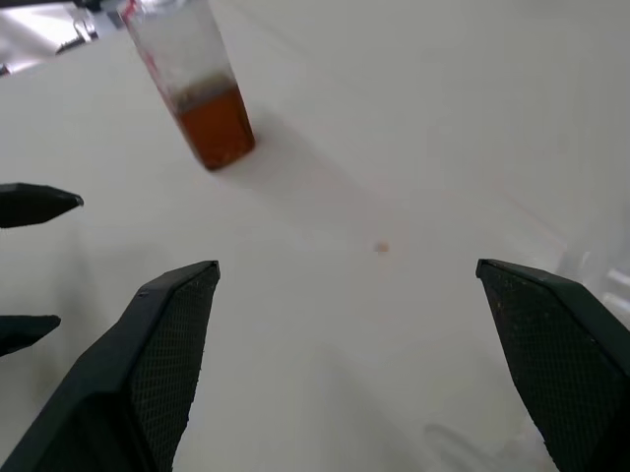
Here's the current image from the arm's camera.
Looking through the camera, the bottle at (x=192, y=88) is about 11.1 in away.
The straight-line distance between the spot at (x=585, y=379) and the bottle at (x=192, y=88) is 11.4 in.
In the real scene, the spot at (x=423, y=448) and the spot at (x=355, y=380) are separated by 2.0 in, point to point.
